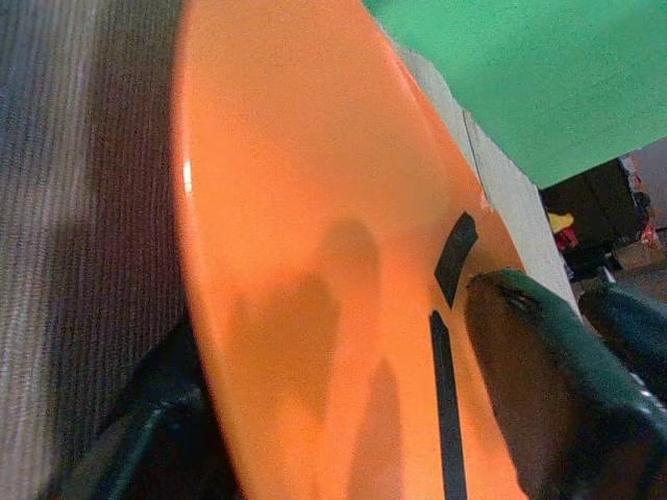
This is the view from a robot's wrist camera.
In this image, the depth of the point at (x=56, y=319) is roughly 0.08 m.
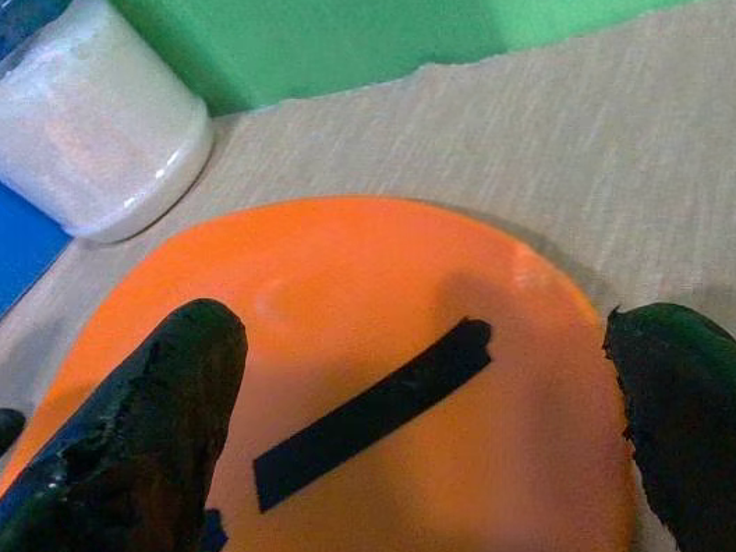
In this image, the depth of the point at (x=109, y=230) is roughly 0.33 m.
